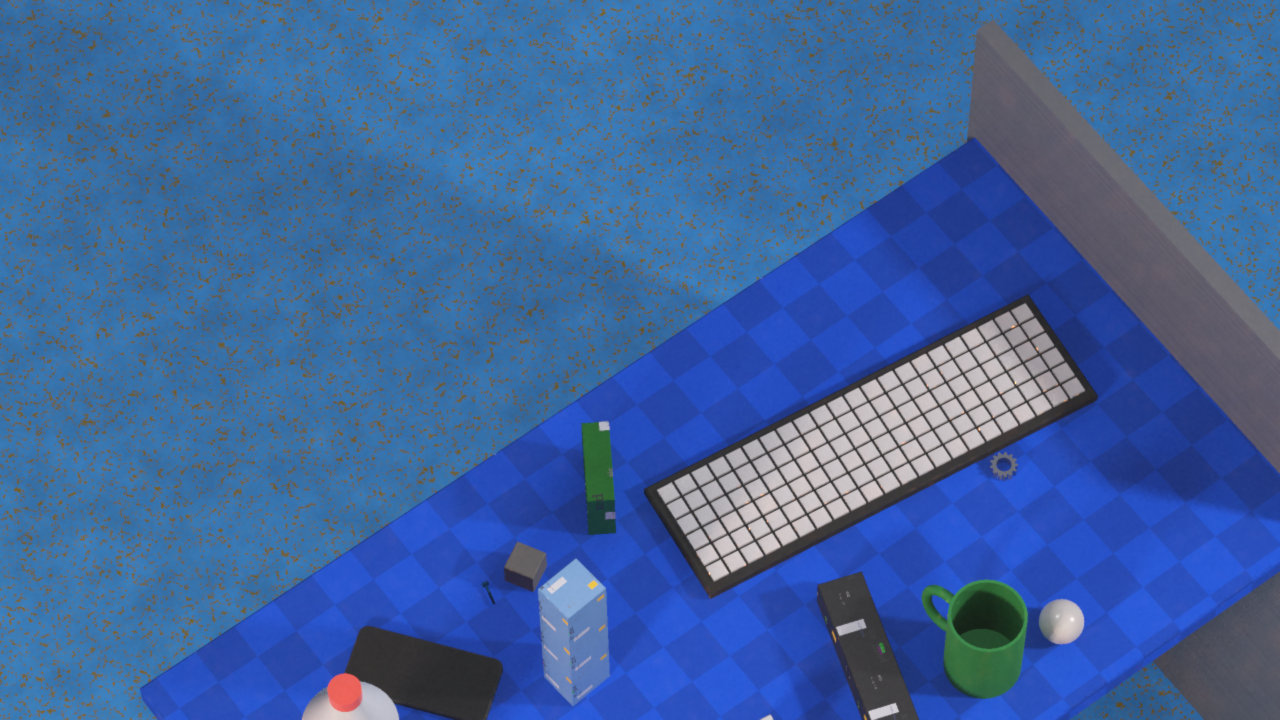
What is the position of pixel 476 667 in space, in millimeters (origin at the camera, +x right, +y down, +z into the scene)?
(-155, 292, 4699)

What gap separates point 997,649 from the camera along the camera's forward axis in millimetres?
4594

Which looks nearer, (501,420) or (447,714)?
(447,714)

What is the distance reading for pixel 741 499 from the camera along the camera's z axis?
4.770 meters

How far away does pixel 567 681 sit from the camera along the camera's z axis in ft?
15.248

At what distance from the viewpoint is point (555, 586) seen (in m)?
4.532

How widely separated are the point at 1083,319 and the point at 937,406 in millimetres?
180

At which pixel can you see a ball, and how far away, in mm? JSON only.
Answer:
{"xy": [1061, 621], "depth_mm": 4678}

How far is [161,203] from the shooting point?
568.4 cm

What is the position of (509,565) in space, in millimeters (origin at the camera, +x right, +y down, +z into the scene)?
(-124, 196, 4725)

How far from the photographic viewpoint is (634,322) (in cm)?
560.3

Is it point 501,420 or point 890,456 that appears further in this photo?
point 501,420

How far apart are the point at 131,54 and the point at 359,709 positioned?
62.77 inches

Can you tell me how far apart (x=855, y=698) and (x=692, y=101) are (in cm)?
123.8

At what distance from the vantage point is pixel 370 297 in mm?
5623

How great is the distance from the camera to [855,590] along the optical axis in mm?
4699

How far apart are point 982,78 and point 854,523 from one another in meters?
0.465

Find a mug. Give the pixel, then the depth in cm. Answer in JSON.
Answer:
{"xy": [981, 636], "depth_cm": 471.2}
